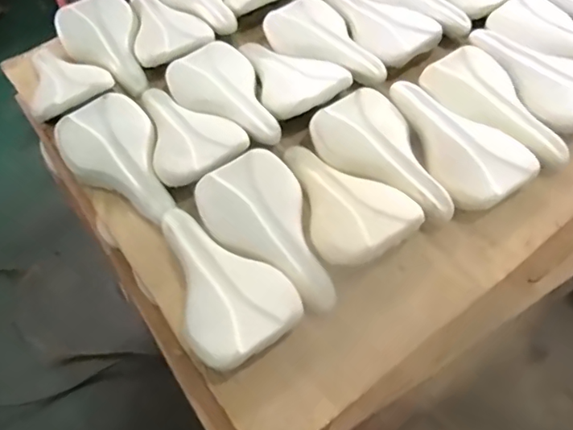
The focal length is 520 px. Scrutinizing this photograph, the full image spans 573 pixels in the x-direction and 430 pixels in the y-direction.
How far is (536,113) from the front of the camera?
713 millimetres

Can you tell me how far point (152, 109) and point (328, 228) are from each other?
13.74 inches

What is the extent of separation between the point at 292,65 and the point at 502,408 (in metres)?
1.086

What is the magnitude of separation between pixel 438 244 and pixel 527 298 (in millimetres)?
185

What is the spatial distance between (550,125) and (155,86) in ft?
1.943

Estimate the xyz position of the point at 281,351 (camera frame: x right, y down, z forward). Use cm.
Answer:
(-0.6, 15.0, 56.7)

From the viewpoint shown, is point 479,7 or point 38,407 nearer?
point 479,7

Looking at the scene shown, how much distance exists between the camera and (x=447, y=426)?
1.337m

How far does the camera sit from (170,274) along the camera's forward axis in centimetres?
66.3

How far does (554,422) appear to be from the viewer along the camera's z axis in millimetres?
1329

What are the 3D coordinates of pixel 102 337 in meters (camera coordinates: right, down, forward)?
(-0.552, 0.368, 1.548)

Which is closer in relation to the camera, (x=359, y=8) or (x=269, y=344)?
(x=269, y=344)

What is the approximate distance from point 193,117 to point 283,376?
0.386 m

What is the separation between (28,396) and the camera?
1.472 metres

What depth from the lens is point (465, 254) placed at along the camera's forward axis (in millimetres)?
643

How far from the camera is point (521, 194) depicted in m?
0.679

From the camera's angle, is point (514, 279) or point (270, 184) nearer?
point (270, 184)

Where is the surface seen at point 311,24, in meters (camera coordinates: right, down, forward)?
(0.041, -0.309, 0.836)

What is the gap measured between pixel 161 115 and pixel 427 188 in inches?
15.54

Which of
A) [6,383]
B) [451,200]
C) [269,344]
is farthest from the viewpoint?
[6,383]

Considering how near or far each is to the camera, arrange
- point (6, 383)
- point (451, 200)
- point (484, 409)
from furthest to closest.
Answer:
1. point (6, 383)
2. point (484, 409)
3. point (451, 200)

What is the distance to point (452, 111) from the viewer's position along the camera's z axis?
0.705 m

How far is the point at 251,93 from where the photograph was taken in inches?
30.08
